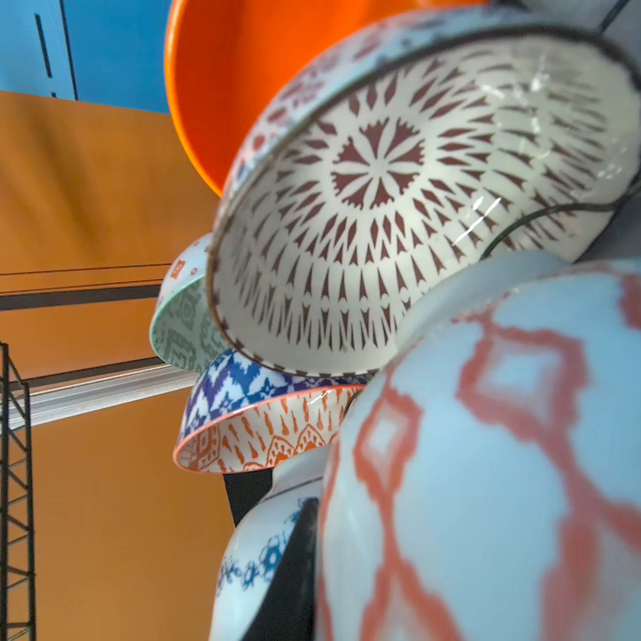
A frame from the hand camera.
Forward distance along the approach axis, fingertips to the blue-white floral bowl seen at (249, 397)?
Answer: 0.054 m
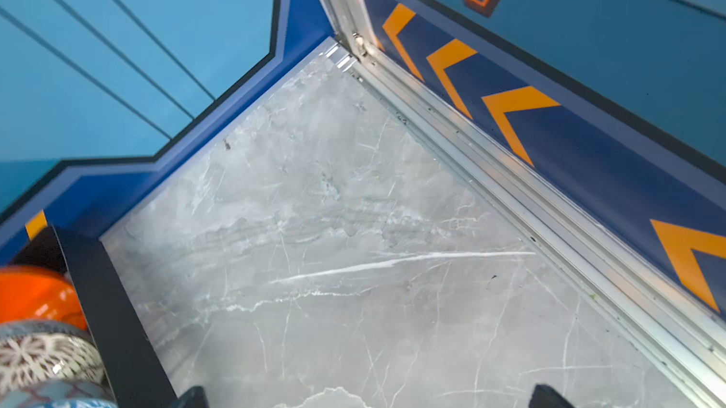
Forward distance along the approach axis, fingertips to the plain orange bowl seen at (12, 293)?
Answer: 0.183 m
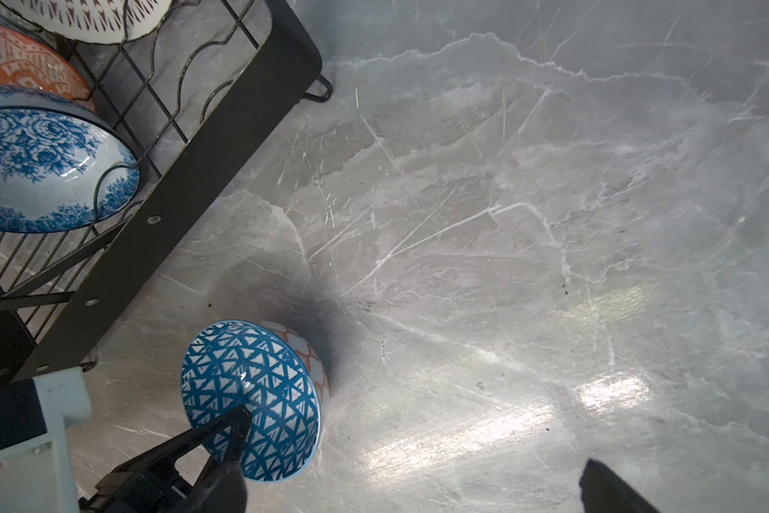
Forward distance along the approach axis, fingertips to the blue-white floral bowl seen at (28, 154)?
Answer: 0.232 m
